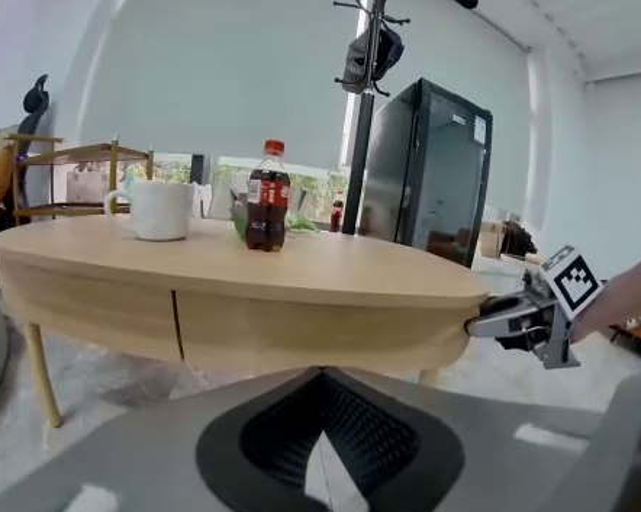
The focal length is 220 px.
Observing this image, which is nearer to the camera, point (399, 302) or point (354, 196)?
point (399, 302)

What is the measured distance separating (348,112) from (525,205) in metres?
1.81

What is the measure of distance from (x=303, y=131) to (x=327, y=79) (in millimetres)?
370

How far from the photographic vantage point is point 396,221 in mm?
777

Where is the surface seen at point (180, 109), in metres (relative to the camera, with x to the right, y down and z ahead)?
(-0.811, -0.855, 1.021)

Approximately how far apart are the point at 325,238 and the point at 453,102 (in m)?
0.74

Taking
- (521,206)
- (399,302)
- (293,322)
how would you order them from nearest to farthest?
(399,302), (293,322), (521,206)

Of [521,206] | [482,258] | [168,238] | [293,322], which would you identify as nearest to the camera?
[293,322]

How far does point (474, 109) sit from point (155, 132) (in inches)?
63.90

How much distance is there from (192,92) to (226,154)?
1.505 ft

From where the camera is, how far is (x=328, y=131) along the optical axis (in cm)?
118.9

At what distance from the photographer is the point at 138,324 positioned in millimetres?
212

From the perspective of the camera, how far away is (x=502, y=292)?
4.971 ft

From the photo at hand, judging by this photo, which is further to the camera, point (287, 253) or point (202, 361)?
point (287, 253)

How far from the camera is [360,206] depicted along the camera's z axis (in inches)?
44.36

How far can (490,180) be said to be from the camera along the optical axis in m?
1.44

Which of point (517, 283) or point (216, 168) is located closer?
point (216, 168)

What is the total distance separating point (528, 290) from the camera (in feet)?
0.82

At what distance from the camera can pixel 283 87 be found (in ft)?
3.58

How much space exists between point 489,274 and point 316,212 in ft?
4.49

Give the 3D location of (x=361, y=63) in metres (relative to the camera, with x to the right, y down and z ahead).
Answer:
(0.159, -0.771, 0.706)

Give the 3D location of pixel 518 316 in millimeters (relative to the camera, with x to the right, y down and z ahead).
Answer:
(263, 79, 224)

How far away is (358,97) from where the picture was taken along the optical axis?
1.17 m
